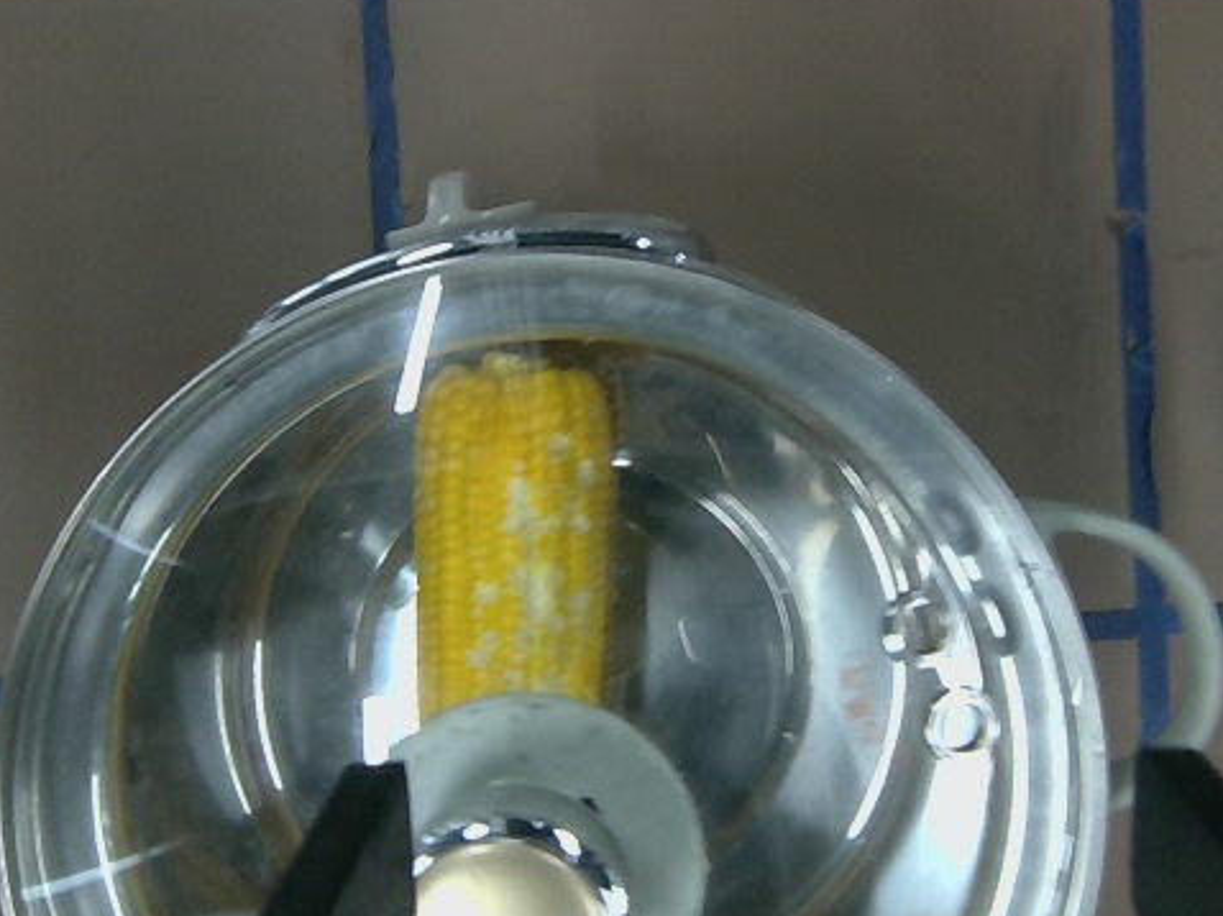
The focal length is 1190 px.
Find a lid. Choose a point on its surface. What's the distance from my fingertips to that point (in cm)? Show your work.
Where the fingertips would meet: pixel (763, 779), depth: about 16.0 cm
Lid: pixel (599, 477), depth: about 31.0 cm
Ahead = object depth - fingertip depth = 31.0 - 16.0 = 15.0 cm
Right of the fingertips: about -3.1 cm
Down from the fingertips: about -2.5 cm
Straight-line distance = sqrt(ahead^2 + right^2 + down^2) = sqrt(15.0^2 + (-3.1)^2 + (-2.5)^2) = 15.5 cm
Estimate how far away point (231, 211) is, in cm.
38.9
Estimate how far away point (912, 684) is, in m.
0.34
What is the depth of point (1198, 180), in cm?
38.4
